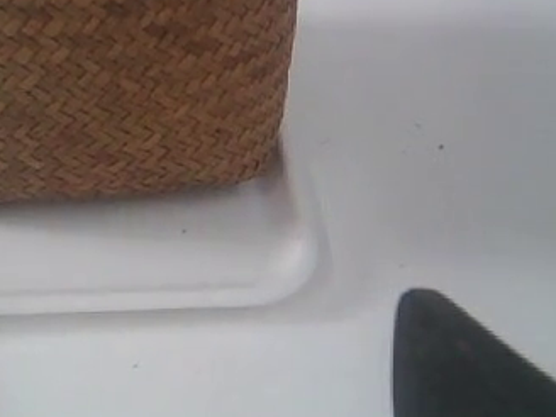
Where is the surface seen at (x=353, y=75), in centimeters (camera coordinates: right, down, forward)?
(4.2, -7.4, 46.6)

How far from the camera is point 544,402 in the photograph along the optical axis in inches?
3.58

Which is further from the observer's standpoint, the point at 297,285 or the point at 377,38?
the point at 377,38

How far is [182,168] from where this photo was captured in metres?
0.36

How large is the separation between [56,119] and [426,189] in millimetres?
177

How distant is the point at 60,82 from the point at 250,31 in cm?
7.4

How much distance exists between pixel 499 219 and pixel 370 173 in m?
0.06

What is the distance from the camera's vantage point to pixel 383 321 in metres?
0.34

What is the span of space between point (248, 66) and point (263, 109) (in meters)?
0.03

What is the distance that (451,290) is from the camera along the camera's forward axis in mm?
354

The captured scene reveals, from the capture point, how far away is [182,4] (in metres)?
0.29

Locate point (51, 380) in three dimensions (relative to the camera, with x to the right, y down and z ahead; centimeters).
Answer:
(-8.2, 6.2, 30.2)

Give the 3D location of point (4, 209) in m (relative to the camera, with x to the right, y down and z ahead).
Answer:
(-0.122, 0.001, 0.364)

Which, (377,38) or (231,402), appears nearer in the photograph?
(231,402)

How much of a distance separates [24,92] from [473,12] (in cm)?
32.2

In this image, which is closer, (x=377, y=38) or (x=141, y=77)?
(x=141, y=77)

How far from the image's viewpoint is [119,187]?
1.175ft

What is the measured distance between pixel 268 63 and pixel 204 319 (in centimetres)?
10.5

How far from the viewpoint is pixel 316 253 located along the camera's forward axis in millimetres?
358

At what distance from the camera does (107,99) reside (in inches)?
12.31

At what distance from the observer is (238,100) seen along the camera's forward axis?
34.1cm
